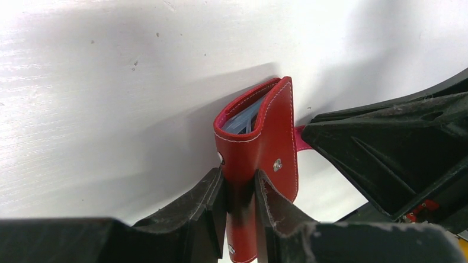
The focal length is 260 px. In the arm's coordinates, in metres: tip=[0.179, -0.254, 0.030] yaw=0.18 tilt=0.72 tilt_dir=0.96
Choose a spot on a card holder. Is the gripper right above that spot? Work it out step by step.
Card holder: at (249, 151)
Where the gripper would land: (220, 157)
Offset right in the image: about -0.007 m, ignoring height (the point only appears right of the landing spot because of the viewpoint)
Offset up in the image: about 0.024 m
Image right, in the arm's axes = (cos(yaw), sin(yaw)) = (cos(0.18), sin(0.18)) = (0.984, 0.179)
Image up, in the arm's axes = (-sin(yaw), cos(yaw)) = (-0.179, 0.984)
Move = offset right * image right + offset up * image up = -0.007 * (0.984, 0.179) + 0.024 * (-0.179, 0.984) = (-0.011, 0.022) m
New position = tip + move = (0.179, -0.254) + (-0.011, 0.022) = (0.168, -0.232) m
Distance to move = sqrt((-0.011)^2 + 0.022^2) = 0.025 m
Lined up (within 0.02 m)? 0.025 >= 0.02, so no
